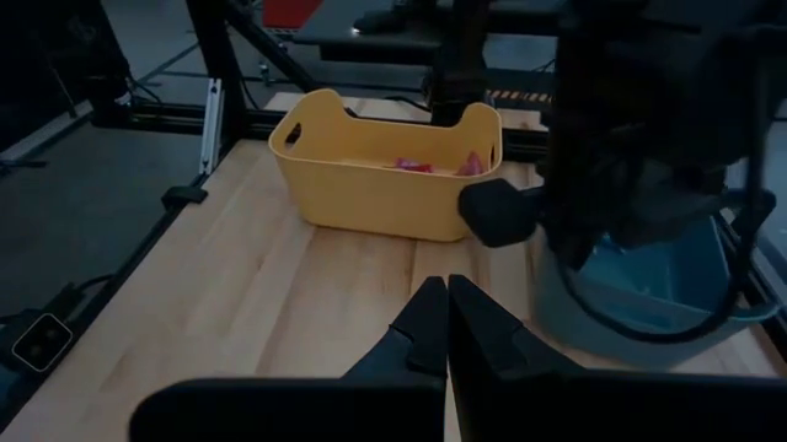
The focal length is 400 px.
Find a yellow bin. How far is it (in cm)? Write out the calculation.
Position in the image: (353, 194)
Edges: (275, 155), (492, 175)
Size in the image = sqrt((492 - 275)^2 + (175 - 155)^2) = 218 px
Actual size ≈ 24.5 cm
Depth = focal length * actual size / size in the image = 400 * 24.5 / 218 = 45.0 cm
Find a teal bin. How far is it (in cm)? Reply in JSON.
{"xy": [654, 284], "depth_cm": 46.7}
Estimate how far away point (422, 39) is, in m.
0.883
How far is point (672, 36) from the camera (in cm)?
18.7
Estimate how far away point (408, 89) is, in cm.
92.1
